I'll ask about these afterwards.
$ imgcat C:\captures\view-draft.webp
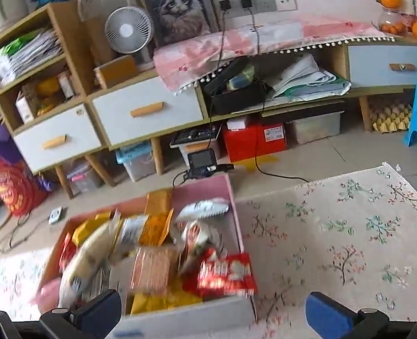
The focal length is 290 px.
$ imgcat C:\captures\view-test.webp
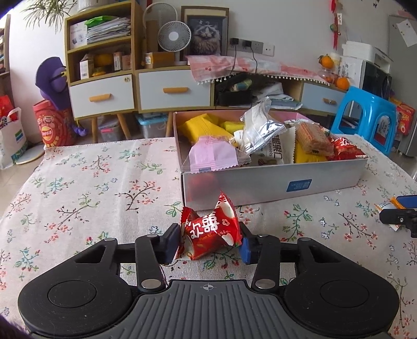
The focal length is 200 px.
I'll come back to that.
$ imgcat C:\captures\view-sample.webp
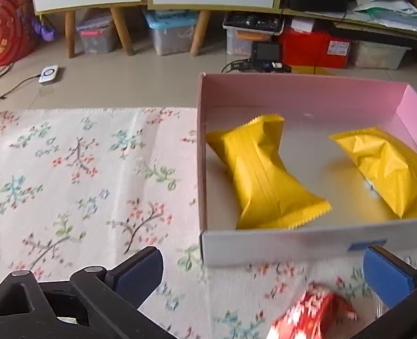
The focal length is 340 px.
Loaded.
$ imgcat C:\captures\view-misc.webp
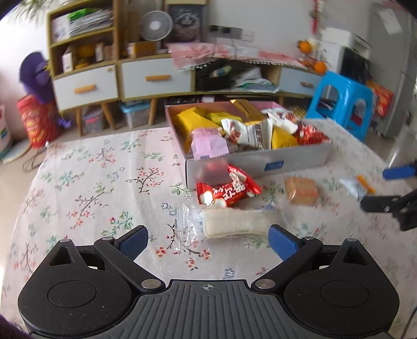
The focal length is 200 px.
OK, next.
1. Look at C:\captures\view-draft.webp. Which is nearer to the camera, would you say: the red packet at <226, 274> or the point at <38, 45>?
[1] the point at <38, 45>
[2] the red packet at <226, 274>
2
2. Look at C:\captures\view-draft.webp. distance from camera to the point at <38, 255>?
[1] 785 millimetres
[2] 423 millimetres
2
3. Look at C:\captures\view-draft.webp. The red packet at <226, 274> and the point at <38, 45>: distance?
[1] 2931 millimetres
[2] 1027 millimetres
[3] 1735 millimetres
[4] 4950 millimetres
2
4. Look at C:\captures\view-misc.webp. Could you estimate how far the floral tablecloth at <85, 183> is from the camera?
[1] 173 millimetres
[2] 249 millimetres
2
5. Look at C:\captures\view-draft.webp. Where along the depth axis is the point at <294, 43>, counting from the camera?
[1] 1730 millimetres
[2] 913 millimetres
2
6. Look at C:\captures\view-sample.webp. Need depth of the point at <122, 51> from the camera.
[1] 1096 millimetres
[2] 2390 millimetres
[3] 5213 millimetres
1
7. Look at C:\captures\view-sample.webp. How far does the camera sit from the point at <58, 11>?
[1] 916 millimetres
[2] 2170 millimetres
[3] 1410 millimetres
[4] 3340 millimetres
1
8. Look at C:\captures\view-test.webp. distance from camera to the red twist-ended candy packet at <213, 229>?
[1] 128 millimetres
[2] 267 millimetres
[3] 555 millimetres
1
